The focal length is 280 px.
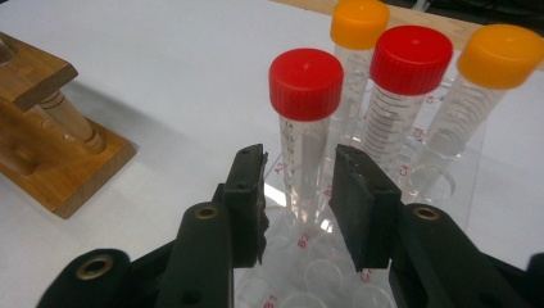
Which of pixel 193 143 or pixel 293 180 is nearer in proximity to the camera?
pixel 293 180

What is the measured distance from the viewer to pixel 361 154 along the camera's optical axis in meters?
0.091

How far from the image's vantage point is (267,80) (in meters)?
0.267

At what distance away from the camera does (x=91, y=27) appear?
347mm

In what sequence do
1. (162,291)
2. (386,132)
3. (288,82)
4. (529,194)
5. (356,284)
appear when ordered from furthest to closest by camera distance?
1. (529,194)
2. (356,284)
3. (386,132)
4. (288,82)
5. (162,291)

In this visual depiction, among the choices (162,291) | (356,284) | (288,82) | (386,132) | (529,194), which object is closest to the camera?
(162,291)

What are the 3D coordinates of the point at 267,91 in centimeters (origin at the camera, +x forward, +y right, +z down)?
(25.8, -0.4, -5.7)

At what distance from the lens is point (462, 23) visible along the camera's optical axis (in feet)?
1.103

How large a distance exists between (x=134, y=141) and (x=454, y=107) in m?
0.224

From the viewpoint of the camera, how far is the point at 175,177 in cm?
20.8

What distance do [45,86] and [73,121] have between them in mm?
35

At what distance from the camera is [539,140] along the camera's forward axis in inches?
8.18

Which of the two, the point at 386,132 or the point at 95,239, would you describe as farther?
the point at 95,239

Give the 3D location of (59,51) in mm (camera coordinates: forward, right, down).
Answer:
(319, -244, -117)

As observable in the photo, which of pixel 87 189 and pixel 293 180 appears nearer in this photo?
pixel 293 180

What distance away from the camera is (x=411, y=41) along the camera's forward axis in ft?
0.257

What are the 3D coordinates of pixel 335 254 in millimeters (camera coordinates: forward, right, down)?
(163, 37, 59)

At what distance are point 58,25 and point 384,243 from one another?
45.5 cm

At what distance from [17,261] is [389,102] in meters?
0.235

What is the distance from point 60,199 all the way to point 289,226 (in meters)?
0.153

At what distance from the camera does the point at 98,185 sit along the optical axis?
0.667 ft

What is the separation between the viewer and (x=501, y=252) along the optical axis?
0.163 m

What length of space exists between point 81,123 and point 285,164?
168mm
